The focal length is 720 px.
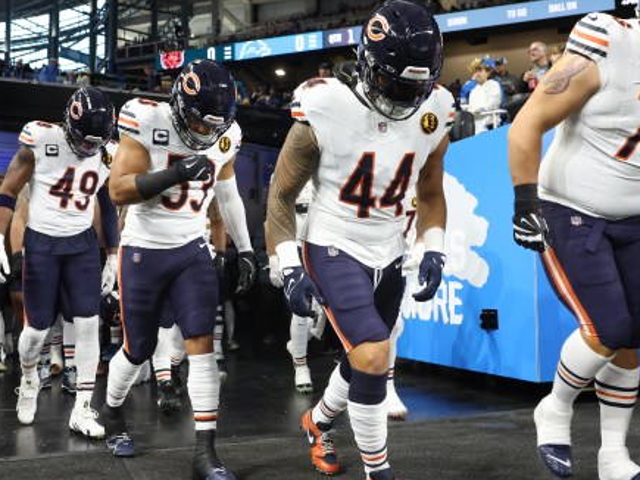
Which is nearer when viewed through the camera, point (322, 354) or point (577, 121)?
point (577, 121)

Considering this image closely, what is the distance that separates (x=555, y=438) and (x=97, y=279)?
3259mm

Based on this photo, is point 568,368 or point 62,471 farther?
point 62,471

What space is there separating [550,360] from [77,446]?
3333 mm

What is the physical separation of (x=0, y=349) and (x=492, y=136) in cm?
556

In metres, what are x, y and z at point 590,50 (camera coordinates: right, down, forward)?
(1.03, -0.72, 2.73)

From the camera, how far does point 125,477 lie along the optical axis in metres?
3.41

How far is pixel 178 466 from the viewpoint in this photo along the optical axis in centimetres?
363

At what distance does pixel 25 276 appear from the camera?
484 centimetres

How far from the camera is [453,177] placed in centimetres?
655

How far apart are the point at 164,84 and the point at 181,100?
1730 cm

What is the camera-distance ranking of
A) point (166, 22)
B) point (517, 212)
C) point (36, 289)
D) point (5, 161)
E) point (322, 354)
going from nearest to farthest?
point (517, 212) < point (36, 289) < point (322, 354) < point (5, 161) < point (166, 22)

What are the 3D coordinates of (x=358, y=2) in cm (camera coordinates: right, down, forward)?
(165, -1024, 3106)

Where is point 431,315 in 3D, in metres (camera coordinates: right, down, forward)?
(1.07, 0.73, 6.91)

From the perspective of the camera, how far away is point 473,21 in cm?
2252

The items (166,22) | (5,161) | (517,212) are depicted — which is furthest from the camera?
(166,22)

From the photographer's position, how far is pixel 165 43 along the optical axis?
27.1 metres

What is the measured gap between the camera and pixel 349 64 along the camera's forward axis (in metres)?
5.26

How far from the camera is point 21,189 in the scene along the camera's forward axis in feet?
16.8

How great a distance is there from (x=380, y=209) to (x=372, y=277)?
0.91 ft

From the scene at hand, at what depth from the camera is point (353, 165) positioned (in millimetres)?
2842

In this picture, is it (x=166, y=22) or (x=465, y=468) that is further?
(x=166, y=22)

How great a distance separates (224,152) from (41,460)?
189cm
